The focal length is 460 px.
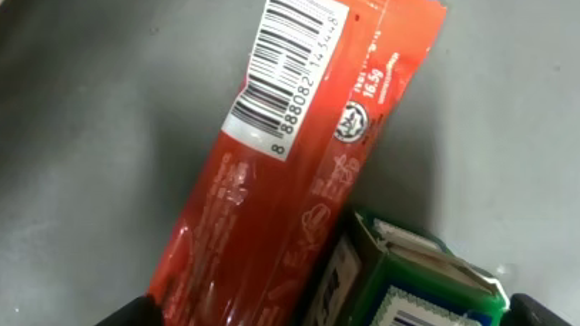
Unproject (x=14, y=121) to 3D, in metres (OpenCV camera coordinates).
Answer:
(-0.053, -0.008, 0.094)

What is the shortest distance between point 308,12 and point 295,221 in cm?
4.3

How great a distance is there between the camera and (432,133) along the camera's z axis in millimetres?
104

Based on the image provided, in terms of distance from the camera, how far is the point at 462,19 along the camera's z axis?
10.0cm

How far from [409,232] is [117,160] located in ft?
0.207

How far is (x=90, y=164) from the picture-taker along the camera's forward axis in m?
0.098

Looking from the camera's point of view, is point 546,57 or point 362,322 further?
point 546,57

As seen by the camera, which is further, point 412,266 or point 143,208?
point 143,208

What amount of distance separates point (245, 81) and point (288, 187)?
0.024 metres

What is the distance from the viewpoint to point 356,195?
10.4cm

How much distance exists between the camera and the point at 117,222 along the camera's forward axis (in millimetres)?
101

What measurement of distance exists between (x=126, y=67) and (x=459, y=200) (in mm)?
79

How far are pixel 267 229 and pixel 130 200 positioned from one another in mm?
30

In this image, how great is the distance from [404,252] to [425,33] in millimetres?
49

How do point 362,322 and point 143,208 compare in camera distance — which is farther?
point 143,208

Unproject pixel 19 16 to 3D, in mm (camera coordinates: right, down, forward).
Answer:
(-50, -27, 89)

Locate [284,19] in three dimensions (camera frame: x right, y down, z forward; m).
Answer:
(-0.001, -0.030, 0.095)

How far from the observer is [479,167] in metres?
0.106

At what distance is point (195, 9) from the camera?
0.095 metres

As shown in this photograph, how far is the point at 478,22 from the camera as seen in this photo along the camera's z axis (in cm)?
10.1

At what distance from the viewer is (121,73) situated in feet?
0.313
